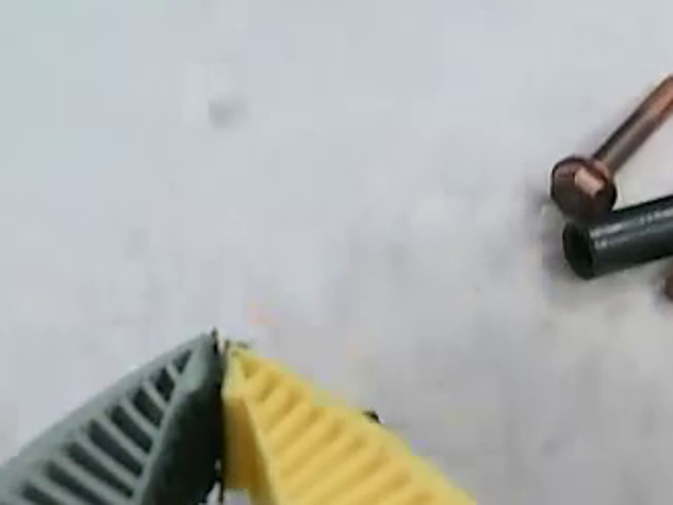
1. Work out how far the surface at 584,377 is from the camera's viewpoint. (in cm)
24.8 centimeters or so.
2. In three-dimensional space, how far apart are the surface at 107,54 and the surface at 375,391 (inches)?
approx 6.0 inches
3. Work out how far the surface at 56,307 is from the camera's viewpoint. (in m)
Its depth is about 0.252 meters.
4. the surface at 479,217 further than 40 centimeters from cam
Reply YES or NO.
NO
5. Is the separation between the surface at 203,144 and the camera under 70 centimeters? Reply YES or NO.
YES
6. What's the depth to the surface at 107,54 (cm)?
Roughly 30.9 centimeters from the viewpoint.
